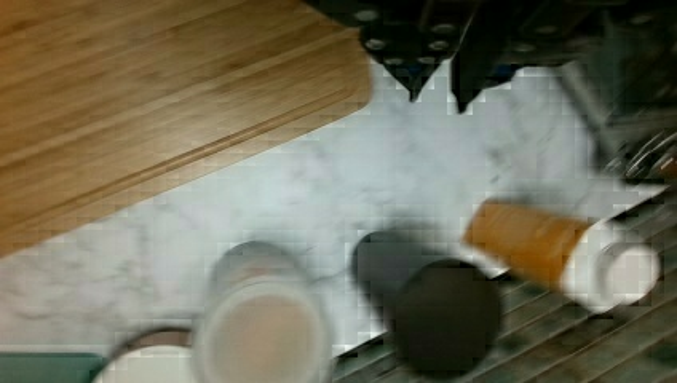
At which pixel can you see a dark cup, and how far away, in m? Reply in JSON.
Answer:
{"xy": [446, 315], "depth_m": 0.360}

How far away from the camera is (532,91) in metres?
0.53

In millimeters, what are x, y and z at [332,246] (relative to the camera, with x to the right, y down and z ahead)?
(-13, 62, 505)

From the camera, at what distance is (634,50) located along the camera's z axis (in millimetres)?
458

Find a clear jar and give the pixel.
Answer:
(261, 318)

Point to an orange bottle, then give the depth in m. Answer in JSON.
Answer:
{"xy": [559, 252], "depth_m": 0.391}

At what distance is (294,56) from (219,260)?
20.8 centimetres

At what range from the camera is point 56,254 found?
0.45m

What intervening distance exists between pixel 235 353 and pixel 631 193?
48.1 centimetres

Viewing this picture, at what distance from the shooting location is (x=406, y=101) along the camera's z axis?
0.50m

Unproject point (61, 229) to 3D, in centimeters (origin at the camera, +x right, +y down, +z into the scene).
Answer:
(-25.1, 3.7, 43.6)

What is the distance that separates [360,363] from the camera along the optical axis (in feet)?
1.69

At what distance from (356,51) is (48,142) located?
28.2 cm

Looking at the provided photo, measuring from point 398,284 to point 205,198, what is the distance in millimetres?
212

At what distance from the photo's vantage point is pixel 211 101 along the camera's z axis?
0.45 m

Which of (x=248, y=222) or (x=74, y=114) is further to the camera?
(x=248, y=222)

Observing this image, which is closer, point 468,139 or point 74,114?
point 74,114

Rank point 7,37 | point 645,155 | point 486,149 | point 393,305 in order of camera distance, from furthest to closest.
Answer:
point 486,149 > point 645,155 > point 7,37 > point 393,305

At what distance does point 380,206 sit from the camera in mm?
511

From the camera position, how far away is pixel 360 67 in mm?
466
